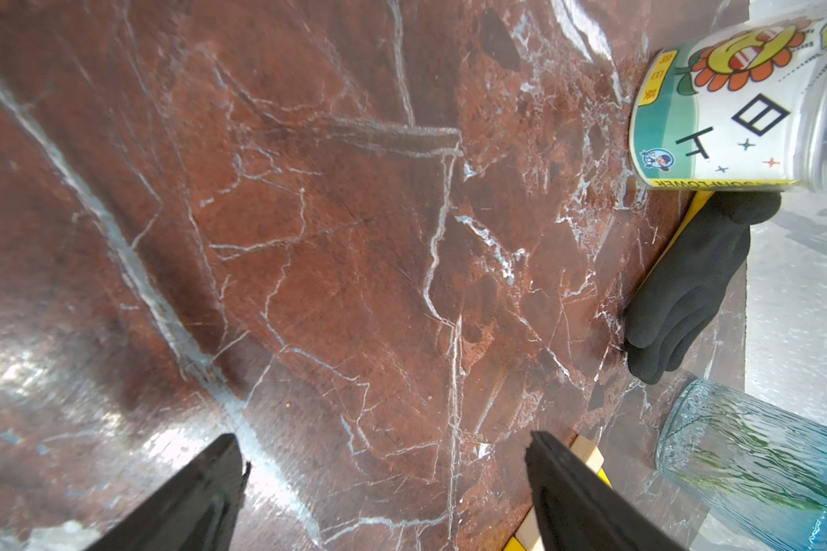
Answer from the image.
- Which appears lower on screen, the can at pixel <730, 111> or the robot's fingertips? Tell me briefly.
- In the camera image, the robot's fingertips appear lower than the can at pixel <730, 111>.
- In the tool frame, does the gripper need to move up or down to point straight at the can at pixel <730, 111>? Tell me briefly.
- Move up.
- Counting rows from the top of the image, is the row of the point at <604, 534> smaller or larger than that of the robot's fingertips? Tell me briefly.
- The row number is larger for the point at <604, 534>.
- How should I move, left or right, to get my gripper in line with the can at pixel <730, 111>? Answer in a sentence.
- Relative to the end effector, the can at pixel <730, 111> falls on the right.
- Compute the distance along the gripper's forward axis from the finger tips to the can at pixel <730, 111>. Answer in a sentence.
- For the fingertips to be even with the can at pixel <730, 111>, the arm must advance 10.9 cm.
